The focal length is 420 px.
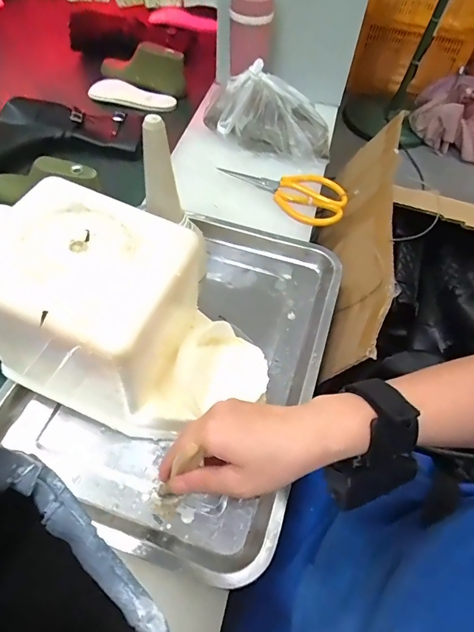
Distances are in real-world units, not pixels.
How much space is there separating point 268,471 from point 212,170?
48.4 cm

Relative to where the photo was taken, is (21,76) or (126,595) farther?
(21,76)

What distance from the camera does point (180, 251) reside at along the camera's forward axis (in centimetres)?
33.9

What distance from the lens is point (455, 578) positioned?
214mm

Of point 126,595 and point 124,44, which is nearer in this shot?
point 126,595

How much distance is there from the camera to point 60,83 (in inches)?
34.39

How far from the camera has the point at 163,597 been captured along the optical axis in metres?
0.348

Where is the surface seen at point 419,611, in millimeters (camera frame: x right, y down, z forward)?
(96, 155, 221)

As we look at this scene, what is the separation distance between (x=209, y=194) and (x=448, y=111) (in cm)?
201.3

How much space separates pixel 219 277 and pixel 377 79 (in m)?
2.497

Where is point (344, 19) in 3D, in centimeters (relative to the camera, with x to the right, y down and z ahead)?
(18.3, -50.4, 71.7)

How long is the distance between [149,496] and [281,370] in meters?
0.182

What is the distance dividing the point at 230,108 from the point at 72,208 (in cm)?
42.2

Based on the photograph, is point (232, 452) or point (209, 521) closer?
point (232, 452)

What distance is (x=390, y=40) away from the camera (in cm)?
226.3

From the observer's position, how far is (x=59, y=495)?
0.590 feet

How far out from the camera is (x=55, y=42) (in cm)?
93.7

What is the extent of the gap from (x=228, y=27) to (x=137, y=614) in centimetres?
77.0

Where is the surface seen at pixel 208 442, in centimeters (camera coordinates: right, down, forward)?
(-2.0, 8.6, 28.7)

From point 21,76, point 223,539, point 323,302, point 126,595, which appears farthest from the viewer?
point 21,76

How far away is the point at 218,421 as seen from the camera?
0.291 m

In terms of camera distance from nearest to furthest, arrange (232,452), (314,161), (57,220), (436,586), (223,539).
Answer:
(436,586) → (232,452) → (57,220) → (223,539) → (314,161)

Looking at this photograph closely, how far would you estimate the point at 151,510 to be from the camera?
1.229ft
